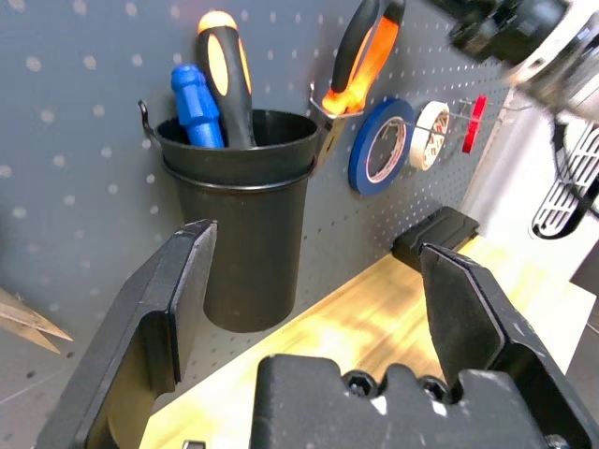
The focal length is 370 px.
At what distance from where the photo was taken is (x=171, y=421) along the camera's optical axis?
374 mm

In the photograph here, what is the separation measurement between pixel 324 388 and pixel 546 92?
32.1 centimetres

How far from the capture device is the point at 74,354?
26.1 cm

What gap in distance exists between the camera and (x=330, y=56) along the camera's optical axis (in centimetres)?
31.0

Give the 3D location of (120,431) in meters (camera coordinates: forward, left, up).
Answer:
(0.065, 0.031, -0.037)

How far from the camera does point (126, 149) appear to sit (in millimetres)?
222

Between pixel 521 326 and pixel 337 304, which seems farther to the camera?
pixel 337 304

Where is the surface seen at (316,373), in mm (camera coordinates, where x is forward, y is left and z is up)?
(61, -4, -24)

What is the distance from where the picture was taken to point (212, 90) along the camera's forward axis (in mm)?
206

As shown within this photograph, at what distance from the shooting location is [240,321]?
0.722 ft

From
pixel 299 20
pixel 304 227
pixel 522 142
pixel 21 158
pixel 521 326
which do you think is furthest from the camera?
pixel 522 142

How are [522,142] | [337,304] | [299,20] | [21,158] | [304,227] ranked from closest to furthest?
[21,158]
[299,20]
[304,227]
[337,304]
[522,142]

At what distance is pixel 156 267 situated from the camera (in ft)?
0.285

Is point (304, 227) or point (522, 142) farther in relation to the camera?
point (522, 142)

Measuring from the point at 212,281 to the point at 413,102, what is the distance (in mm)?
358

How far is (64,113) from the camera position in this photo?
0.626 feet

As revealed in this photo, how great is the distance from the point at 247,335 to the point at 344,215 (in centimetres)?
18.5

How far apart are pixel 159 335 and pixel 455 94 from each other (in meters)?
0.572

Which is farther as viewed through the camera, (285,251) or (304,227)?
(304,227)

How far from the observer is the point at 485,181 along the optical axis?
102.6cm

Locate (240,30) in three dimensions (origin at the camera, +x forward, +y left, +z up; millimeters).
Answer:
(241, 36, 132)

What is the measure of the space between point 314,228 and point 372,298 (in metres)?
0.188

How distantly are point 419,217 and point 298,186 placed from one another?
0.520 m
